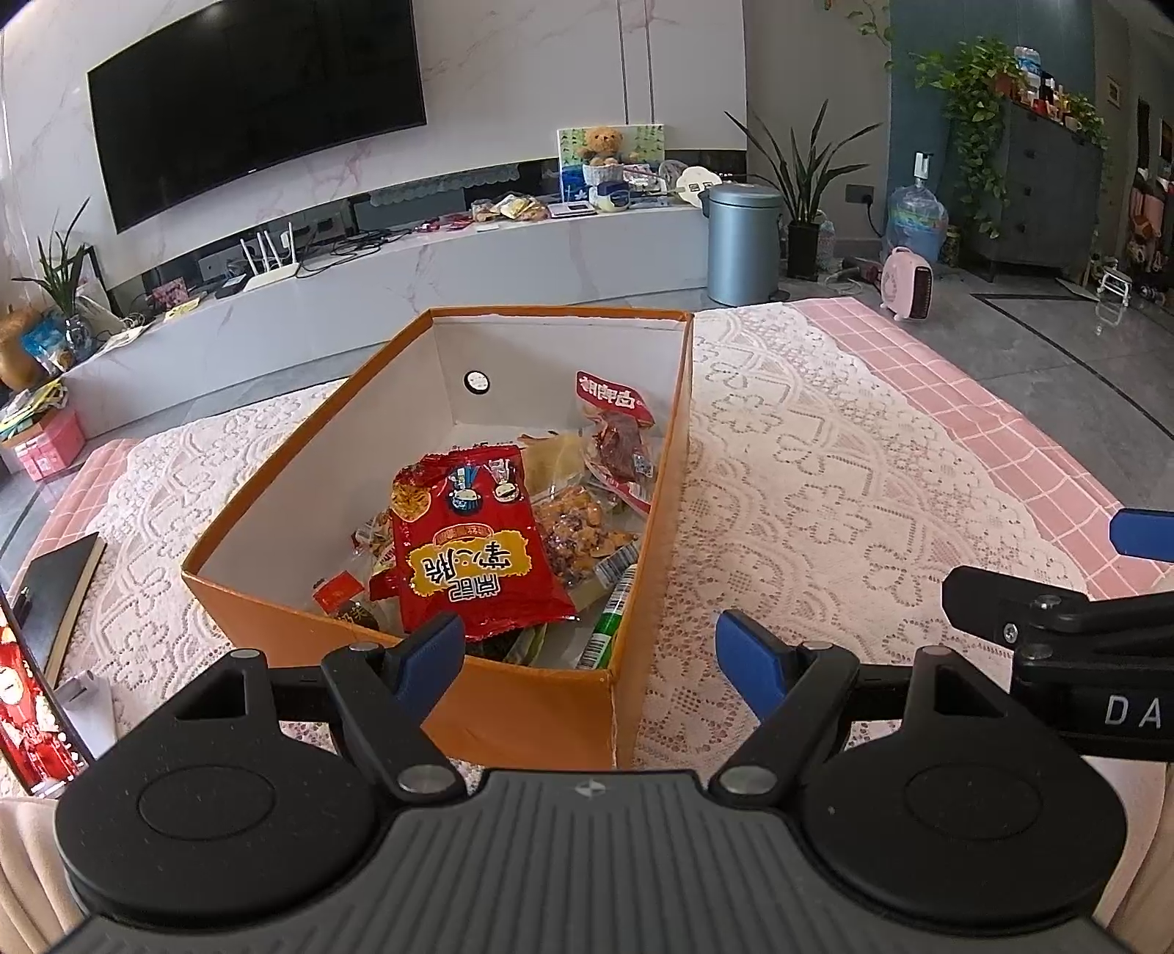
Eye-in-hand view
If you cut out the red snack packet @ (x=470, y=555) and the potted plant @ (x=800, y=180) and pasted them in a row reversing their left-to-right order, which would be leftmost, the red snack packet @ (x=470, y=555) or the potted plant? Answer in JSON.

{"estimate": "the potted plant"}

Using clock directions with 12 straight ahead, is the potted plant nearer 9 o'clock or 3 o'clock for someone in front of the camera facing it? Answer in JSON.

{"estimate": "9 o'clock"}

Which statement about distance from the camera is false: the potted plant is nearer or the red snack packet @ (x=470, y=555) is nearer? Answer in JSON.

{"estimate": "the potted plant is nearer"}

